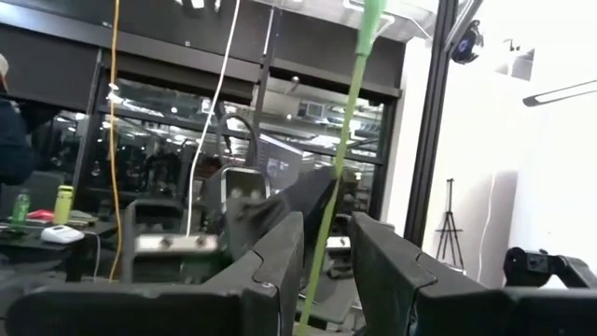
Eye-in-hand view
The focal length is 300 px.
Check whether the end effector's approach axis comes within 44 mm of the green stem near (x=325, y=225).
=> yes
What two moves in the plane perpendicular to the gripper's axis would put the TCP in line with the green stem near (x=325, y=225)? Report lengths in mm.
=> right by 2 mm, down by 27 mm
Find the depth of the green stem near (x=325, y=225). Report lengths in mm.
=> about 162 mm
